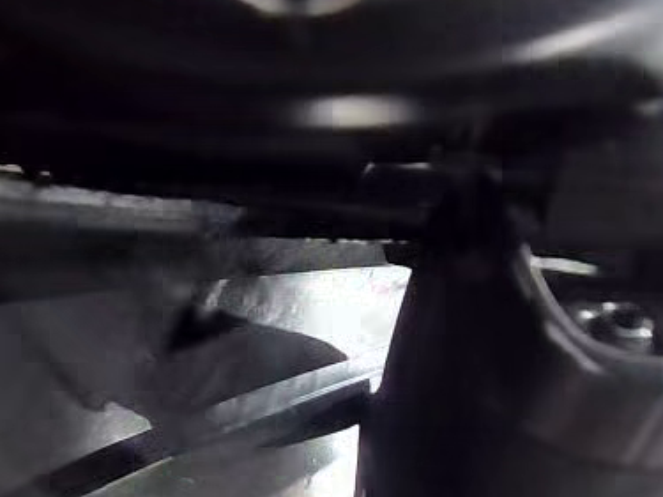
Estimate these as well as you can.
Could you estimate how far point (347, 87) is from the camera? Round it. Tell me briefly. Estimated at 0.05 metres.
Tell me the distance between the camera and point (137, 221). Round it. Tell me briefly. Depth: 0.07 metres.
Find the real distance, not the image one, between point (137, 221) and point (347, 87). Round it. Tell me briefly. Close to 0.03 metres.
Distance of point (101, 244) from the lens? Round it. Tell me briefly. Somewhere near 0.07 metres.
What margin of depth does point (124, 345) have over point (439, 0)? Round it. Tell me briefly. Close to 0.03 metres.
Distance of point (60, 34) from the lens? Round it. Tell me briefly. Looks like 0.05 metres.
